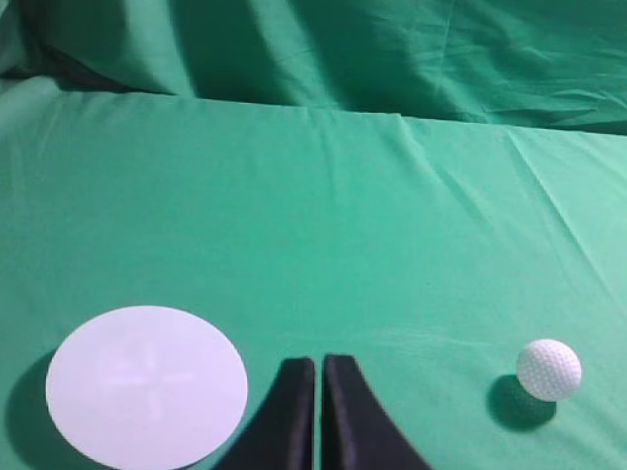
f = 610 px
Along the gripper's pointing direction, the pale textured ball lies ahead of the fingertips by 235 millimetres.
Along where the gripper points, the separation between its tips and the round white plate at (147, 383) is 213 millimetres.
Taken left-right from the claw, the pale textured ball is located 146 millimetres to the right.
Measured left/right from the fingertips, the round white plate sits 103 millimetres to the left.
